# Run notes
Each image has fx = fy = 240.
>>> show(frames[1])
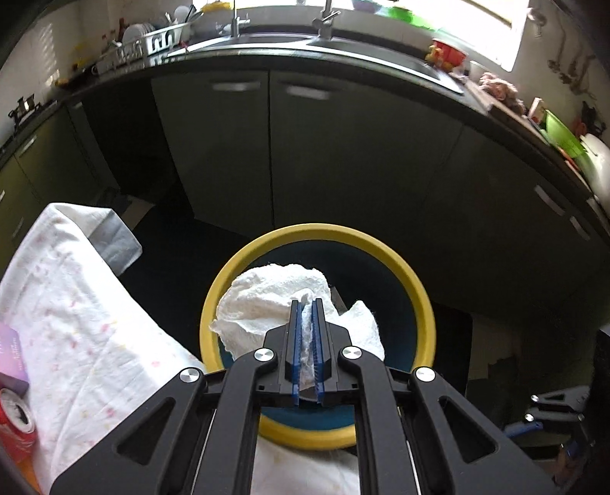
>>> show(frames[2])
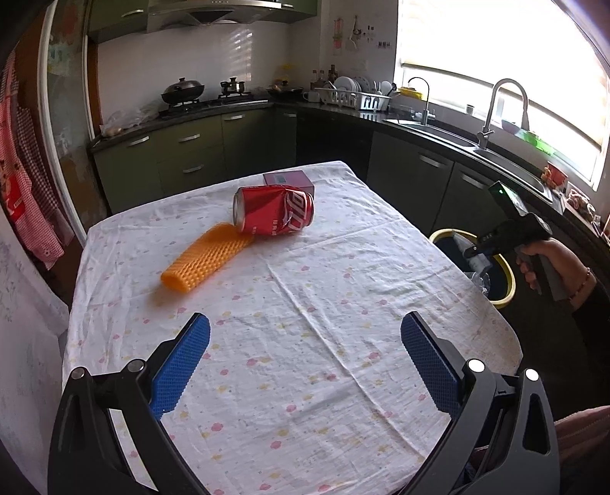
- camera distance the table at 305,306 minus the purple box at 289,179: -13.7 centimetres
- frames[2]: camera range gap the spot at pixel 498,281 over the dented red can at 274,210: 7.9 centimetres
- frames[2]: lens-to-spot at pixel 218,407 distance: 17.0 centimetres
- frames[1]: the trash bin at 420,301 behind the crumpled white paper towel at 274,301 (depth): 9.8 centimetres
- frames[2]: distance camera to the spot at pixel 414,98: 115.2 centimetres
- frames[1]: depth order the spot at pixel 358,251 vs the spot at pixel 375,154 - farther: the spot at pixel 375,154
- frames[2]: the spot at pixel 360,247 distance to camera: 35.5 centimetres
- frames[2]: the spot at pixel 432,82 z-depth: 106.0 centimetres
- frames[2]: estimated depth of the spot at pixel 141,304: 24.8 centimetres
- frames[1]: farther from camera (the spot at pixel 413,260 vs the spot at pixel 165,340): the spot at pixel 413,260
